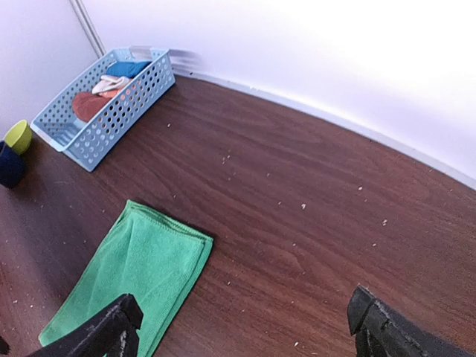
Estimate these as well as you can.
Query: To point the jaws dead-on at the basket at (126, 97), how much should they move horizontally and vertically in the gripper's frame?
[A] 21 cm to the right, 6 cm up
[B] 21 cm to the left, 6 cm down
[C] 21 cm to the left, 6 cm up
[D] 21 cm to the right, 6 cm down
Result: C
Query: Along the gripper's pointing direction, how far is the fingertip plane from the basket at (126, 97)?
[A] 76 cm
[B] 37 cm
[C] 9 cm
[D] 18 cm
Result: B
